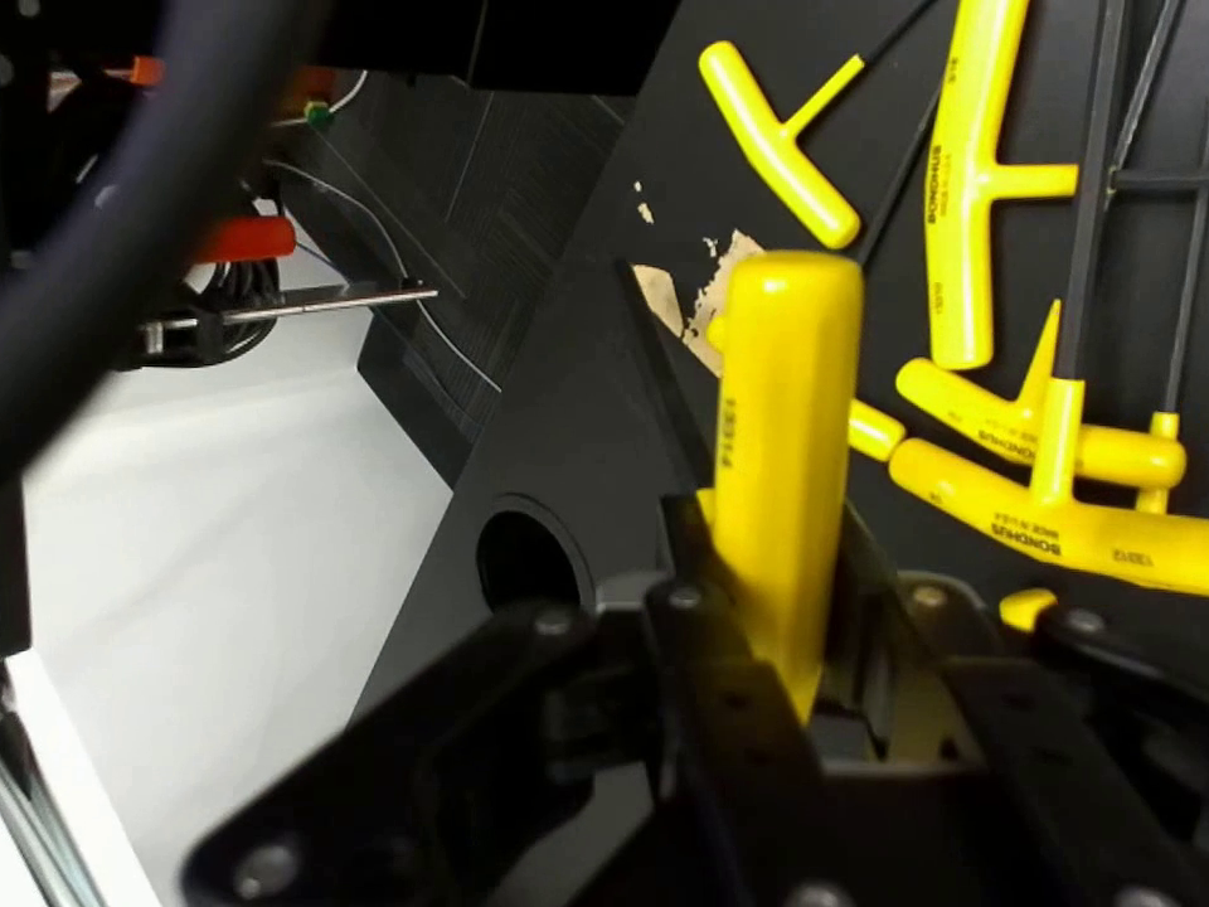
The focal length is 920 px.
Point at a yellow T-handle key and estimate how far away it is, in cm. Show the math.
Position in the image: (786, 416)
Edges: (714, 480), (845, 491)
Size in pixels = sqrt((845 - 714)^2 + (491 - 480)^2) = 131 px
Actual size: about 2.0 cm
Distance from the camera = focal length * actual size / size in pixels = 920 * 2.0 / 131 = 14.0 cm
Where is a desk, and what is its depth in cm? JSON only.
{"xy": [577, 403], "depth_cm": 39.9}
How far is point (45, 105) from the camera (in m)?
0.398
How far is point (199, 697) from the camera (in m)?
1.201
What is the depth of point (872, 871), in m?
0.076
